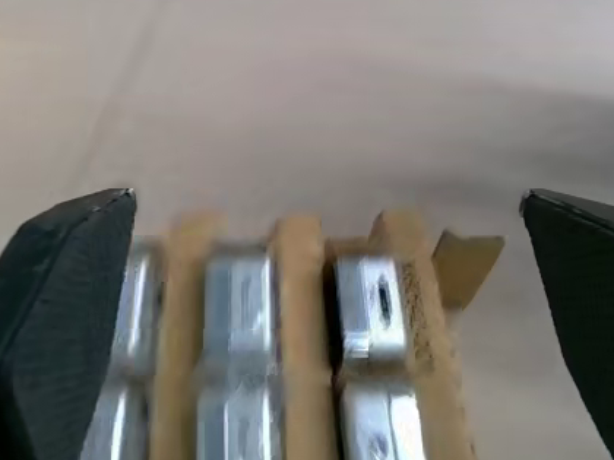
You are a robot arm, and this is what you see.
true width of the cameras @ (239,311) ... 0.025 meters.
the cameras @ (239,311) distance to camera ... 0.200 meters.
